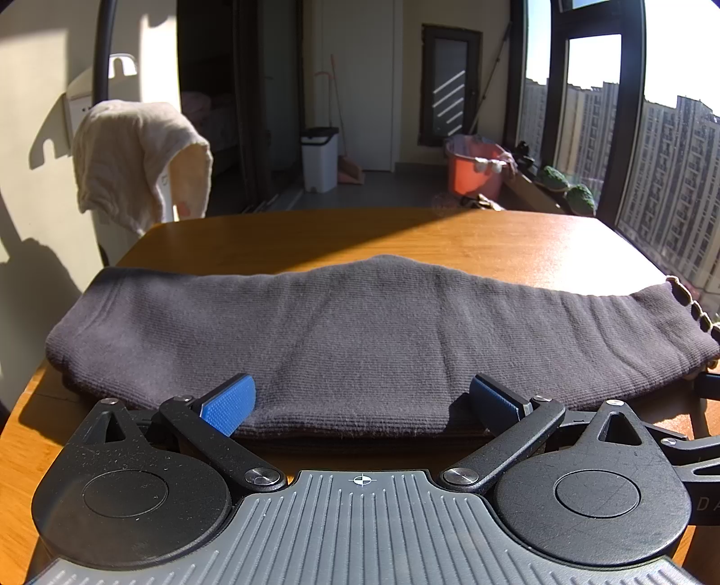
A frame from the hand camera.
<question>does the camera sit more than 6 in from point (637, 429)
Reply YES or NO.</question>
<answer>NO.</answer>
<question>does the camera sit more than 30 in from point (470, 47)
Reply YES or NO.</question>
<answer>YES.</answer>
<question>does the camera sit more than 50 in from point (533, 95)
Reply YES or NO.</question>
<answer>YES.</answer>
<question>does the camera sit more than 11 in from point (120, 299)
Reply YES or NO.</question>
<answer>NO.</answer>
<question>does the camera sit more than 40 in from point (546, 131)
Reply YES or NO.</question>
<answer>YES.</answer>
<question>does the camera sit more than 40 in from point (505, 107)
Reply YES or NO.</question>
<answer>YES.</answer>
